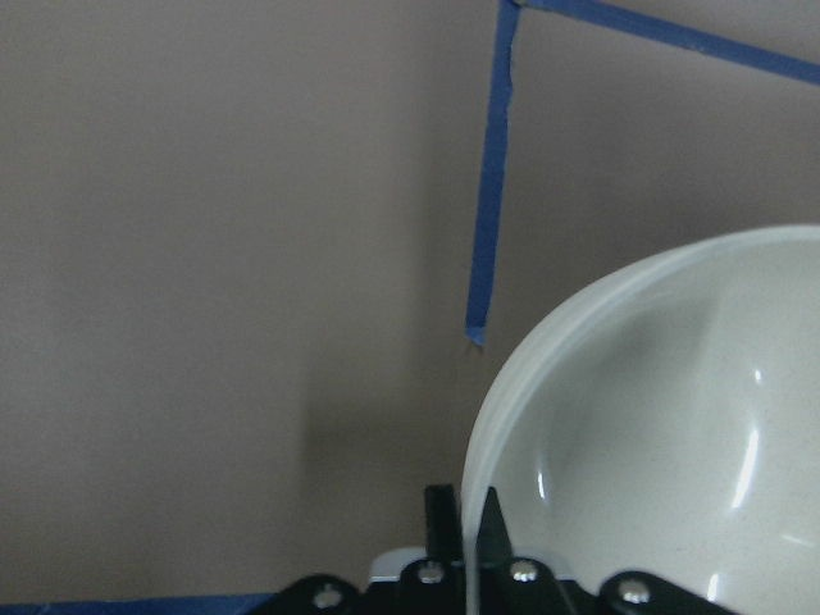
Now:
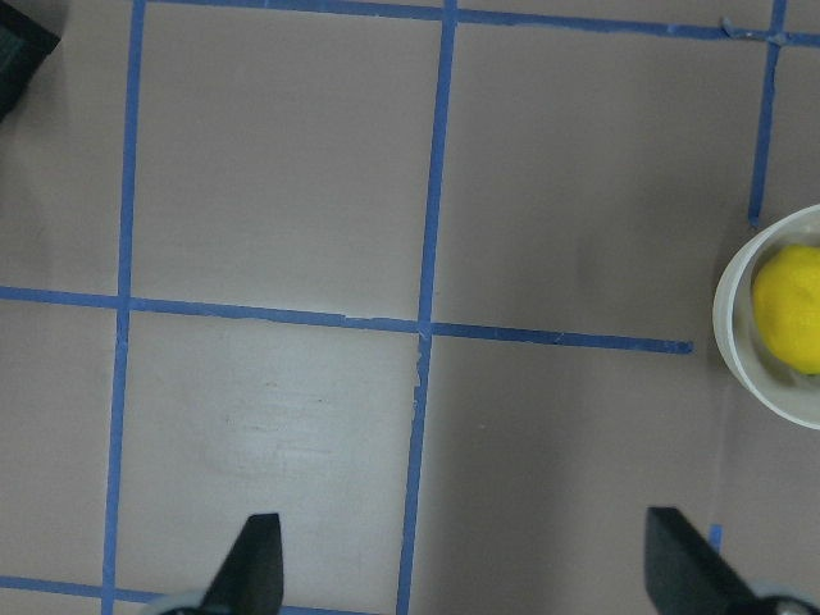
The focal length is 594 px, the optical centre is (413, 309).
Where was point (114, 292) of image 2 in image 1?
out of view
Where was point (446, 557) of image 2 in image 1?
out of view
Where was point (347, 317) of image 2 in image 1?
out of view
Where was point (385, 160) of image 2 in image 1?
out of view
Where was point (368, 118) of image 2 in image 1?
out of view
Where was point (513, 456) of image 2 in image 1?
out of view
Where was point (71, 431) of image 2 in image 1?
out of view
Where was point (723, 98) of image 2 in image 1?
[416, 88]
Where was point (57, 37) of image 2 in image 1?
out of view
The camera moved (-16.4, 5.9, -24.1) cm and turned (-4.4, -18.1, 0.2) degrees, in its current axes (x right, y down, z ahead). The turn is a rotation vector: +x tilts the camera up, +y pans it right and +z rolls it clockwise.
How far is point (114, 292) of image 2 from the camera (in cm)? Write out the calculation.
Same point in image 1: out of view, so can't triangulate
Estimated depth ≈ 47.2 cm
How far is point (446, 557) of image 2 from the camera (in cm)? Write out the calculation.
Same point in image 1: out of view, so can't triangulate
Estimated depth ≈ 47.6 cm
